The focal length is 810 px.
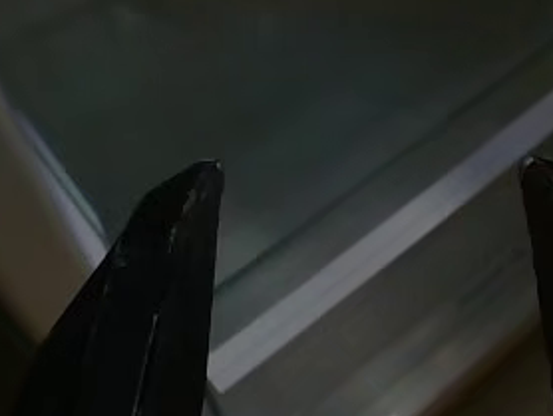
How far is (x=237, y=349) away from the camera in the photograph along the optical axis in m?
0.241

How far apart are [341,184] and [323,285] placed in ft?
0.167

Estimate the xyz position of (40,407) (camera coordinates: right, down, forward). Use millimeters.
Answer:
(-20, 17, 74)

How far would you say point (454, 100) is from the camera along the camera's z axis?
0.988 feet

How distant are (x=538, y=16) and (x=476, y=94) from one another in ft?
0.150

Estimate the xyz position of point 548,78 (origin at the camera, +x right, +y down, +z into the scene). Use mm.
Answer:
(102, -49, 296)

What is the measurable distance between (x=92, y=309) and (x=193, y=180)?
0.028 metres

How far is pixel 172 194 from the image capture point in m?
0.101

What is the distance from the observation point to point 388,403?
446mm

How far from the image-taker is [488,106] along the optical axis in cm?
29.6

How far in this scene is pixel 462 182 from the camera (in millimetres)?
266

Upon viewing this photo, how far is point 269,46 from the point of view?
1.041ft

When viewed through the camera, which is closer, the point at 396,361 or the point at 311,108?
the point at 311,108

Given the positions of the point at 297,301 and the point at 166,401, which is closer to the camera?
the point at 166,401

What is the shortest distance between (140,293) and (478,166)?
0.204 meters

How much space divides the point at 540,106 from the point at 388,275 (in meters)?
0.081

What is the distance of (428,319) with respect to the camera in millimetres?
434

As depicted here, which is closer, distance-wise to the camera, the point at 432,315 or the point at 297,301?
the point at 297,301

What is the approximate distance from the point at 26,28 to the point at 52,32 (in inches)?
0.41

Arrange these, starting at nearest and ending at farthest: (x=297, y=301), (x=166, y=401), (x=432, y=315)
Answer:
(x=166, y=401) < (x=297, y=301) < (x=432, y=315)

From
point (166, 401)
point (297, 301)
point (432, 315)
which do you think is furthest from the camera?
point (432, 315)

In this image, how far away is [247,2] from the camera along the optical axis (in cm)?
32.5

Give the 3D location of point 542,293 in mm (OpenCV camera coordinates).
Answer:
(34, 11, 103)
